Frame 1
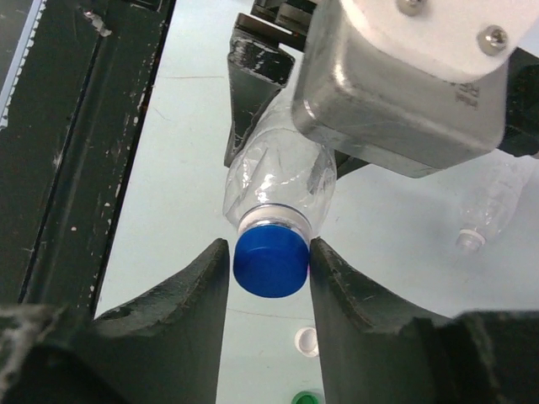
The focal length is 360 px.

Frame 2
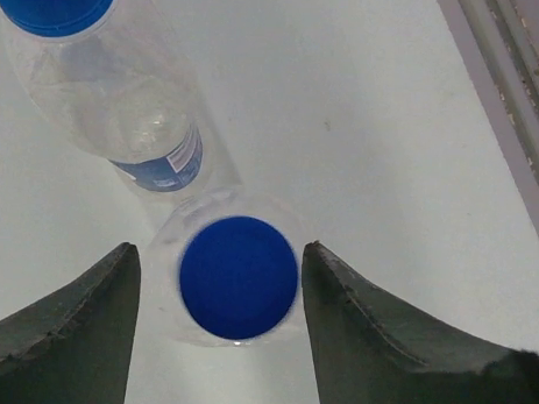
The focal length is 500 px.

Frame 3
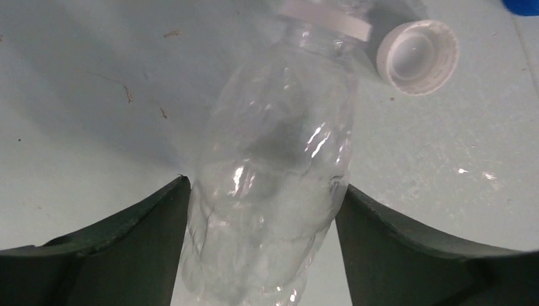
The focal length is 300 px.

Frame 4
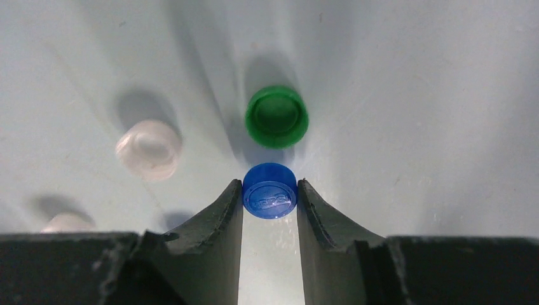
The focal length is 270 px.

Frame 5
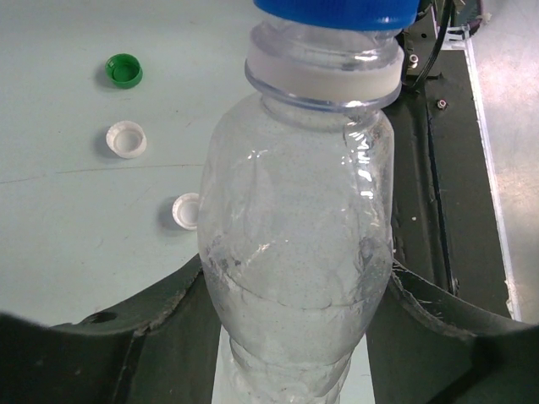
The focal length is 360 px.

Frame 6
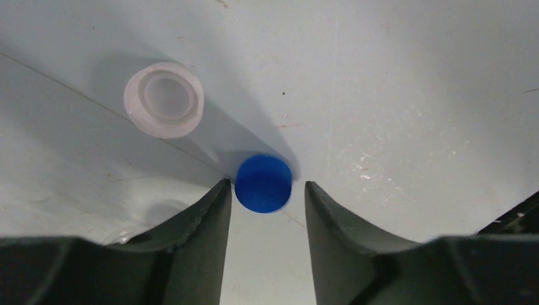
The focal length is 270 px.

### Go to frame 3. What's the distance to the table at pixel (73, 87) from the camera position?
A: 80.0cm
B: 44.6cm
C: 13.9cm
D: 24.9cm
C: 13.9cm

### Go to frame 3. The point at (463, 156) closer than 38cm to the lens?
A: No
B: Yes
B: Yes

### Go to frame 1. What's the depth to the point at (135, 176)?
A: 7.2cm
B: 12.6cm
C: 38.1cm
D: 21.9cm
C: 38.1cm

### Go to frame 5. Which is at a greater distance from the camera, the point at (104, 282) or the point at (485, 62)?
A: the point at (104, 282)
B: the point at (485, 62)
B: the point at (485, 62)

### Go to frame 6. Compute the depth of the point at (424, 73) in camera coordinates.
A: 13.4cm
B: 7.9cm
A: 13.4cm

